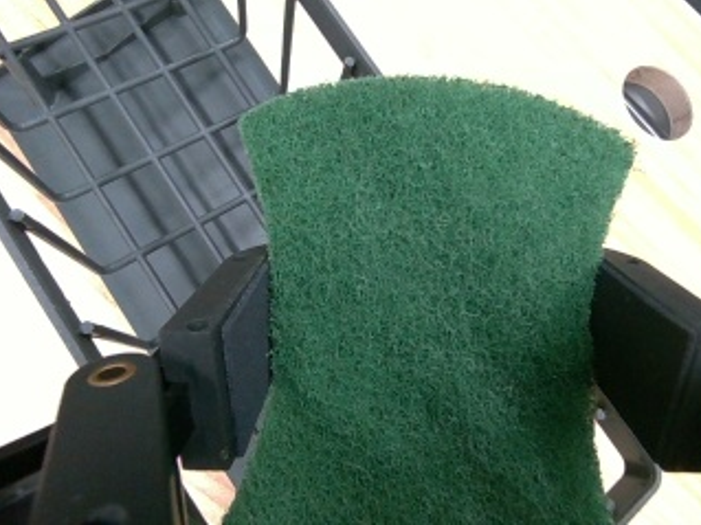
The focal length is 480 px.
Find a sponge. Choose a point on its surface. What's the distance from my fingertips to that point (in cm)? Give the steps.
Where the fingertips would meet: at (428, 289), depth: about 11.2 cm
Sponge: at (440, 181), depth: about 8.0 cm
Ahead = object depth - fingertip depth = 8.0 - 11.2 = -3.2 cm
Right of the fingertips: about 0.0 cm
Down from the fingertips: about -2.0 cm
Distance = sqrt(ahead^2 + right^2 + down^2) = sqrt((-3.2)^2 + 0.0^2 + (-2.0)^2) = 3.8 cm
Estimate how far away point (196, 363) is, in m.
0.066
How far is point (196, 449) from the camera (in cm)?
6.9
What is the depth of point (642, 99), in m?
0.286
